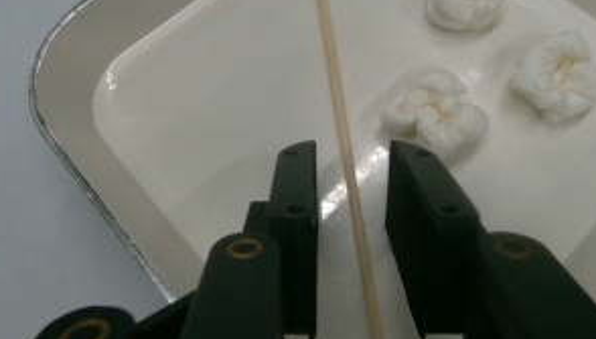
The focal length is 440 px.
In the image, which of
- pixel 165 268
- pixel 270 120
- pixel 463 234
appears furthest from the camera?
pixel 270 120

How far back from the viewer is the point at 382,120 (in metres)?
0.123

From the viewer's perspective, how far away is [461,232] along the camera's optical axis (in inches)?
2.73

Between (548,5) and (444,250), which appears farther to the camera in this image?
(548,5)

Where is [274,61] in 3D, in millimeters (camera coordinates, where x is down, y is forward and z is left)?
(-33, 134, 7)

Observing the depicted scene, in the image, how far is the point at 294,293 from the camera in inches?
2.95

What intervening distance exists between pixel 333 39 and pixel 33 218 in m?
0.100

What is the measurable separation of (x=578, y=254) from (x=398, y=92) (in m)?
0.063

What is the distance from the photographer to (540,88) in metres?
0.113

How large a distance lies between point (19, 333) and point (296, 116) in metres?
0.090

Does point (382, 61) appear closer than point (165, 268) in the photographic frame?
No

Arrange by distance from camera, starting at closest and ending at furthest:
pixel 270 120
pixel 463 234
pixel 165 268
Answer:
pixel 463 234 < pixel 165 268 < pixel 270 120

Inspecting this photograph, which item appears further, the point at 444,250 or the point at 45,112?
the point at 45,112

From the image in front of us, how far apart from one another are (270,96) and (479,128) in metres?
0.059

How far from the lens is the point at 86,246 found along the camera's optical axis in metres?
0.119

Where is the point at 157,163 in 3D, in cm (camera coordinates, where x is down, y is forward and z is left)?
(-0.2, 12.5, 4.0)

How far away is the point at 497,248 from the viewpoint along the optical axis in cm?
6.7

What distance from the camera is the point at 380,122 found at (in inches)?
4.89

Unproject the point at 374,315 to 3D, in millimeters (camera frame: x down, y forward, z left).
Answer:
(35, 106, -18)

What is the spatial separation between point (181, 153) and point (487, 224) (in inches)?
3.33

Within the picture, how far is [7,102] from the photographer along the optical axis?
0.137m

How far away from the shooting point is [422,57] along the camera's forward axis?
0.429 feet
